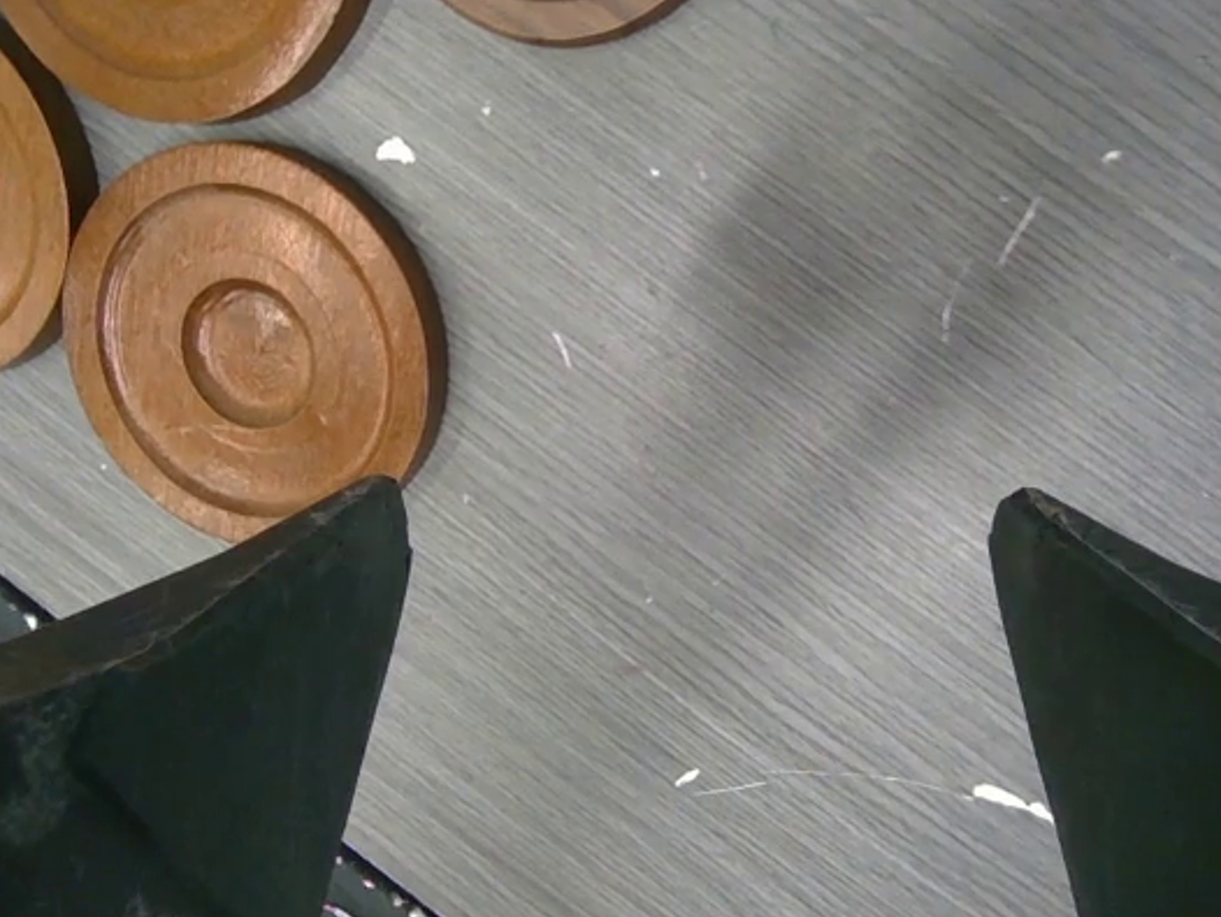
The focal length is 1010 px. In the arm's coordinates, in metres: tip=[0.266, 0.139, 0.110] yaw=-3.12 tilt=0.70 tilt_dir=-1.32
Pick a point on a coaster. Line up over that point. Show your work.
Coaster: pixel (254, 316)
Where the gripper would land: (781, 382)
Gap right in the image ≈ -0.144 m
Gap up in the image ≈ 0.013 m
Image right, in the arm's axes = (cos(yaw), sin(yaw)) = (cos(-3.12), sin(-3.12)) = (-1.000, -0.022)
Image up, in the arm's axes = (-sin(yaw), cos(yaw)) = (0.022, -1.000)
Move = gap right * image right + gap up * image up = -0.144 * (-1.000, -0.022) + 0.013 * (0.022, -1.000) = (0.144, -0.010) m
New position = tip + move = (0.266, 0.139) + (0.144, -0.010) = (0.410, 0.129) m
Length of the move = sqrt(0.144^2 + (-0.010)^2) = 0.144 m
Lined up already (within 0.02 m)? 0.144 >= 0.02, so no
